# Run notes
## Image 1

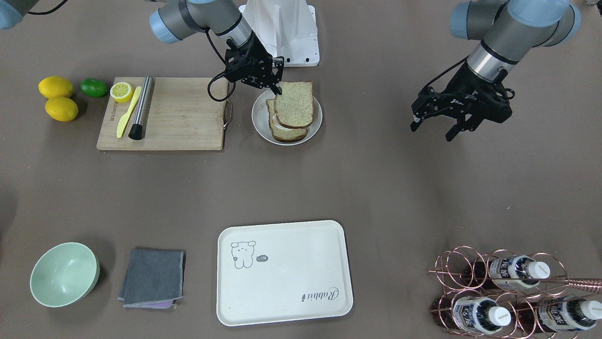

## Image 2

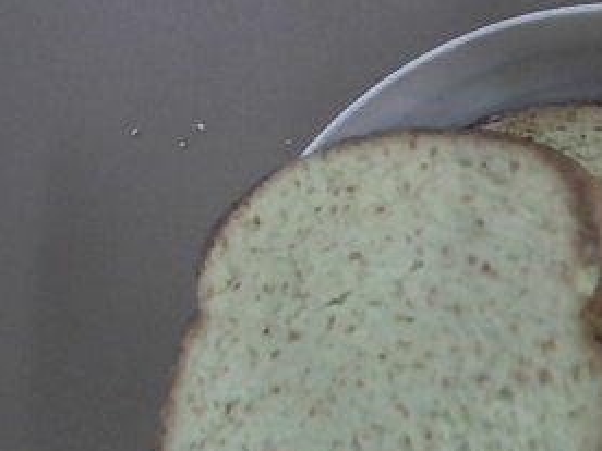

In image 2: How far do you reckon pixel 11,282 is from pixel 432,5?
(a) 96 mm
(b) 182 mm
b
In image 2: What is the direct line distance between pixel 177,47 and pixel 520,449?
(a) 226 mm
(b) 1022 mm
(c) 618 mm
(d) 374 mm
a
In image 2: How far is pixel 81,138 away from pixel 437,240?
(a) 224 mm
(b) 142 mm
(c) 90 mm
a
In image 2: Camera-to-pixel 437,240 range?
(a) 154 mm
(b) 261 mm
a
